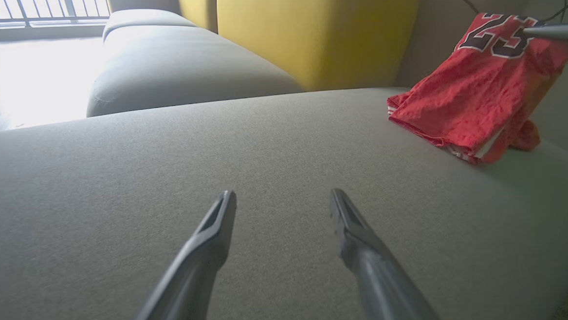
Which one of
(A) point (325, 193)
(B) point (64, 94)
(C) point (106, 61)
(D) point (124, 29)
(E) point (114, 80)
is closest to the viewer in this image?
(A) point (325, 193)

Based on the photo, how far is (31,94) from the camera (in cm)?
133.4

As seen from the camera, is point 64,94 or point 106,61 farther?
point 64,94

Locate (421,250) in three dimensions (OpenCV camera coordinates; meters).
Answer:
(0.125, 0.082, 0.215)

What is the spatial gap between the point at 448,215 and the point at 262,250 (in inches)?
7.92

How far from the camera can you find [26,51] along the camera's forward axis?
6.739 feet

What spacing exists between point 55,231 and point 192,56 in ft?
2.27

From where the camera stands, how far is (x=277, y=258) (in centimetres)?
18.9

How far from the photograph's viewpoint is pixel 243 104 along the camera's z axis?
16.93 inches

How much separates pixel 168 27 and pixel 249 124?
3.849 feet

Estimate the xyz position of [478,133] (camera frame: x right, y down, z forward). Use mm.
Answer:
(272, -37, 330)

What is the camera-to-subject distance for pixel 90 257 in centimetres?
17.0

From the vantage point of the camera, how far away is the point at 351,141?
1.103 feet

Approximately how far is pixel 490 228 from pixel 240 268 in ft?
0.87

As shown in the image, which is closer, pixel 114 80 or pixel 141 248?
pixel 141 248

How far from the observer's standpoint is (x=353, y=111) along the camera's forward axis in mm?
433

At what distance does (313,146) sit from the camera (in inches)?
12.38
